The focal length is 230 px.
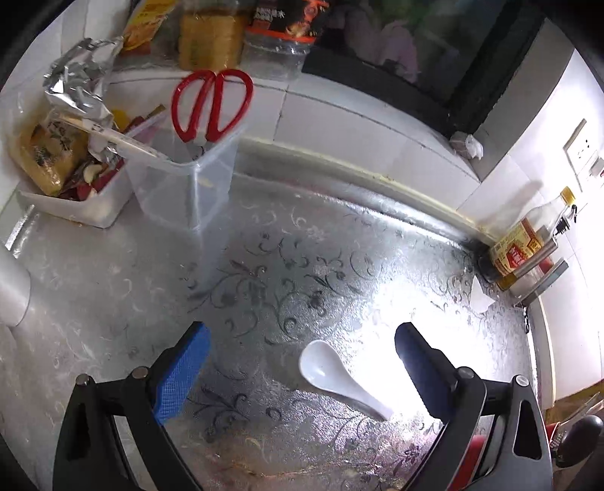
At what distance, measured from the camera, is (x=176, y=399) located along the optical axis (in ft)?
0.218

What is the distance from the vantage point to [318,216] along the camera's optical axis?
0.943 ft

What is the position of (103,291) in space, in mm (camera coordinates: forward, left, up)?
(162, 193, -31)

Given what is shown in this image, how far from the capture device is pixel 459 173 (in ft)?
0.860

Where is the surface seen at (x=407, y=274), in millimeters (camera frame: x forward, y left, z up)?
(284, -140, -21)

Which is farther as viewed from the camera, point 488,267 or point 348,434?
point 488,267

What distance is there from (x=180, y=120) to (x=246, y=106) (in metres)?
0.077

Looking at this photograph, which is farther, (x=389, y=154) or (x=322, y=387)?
(x=389, y=154)

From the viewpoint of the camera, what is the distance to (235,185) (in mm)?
275

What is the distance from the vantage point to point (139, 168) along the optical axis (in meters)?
0.161

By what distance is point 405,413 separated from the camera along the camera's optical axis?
186 millimetres

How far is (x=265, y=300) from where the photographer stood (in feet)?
0.697

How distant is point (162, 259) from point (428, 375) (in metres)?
0.231

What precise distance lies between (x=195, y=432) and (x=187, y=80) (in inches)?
13.39

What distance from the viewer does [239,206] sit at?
26.1cm

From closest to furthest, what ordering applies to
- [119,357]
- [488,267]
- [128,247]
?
[119,357]
[128,247]
[488,267]

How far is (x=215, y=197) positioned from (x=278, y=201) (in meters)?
0.081

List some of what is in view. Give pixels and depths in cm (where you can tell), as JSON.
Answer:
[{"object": "bottle", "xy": [525, 246]}, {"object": "white spoon", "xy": [336, 374], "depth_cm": 18.6}, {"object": "counter", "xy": [310, 272], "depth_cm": 24.2}, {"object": "clear plastic box", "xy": [185, 181]}]
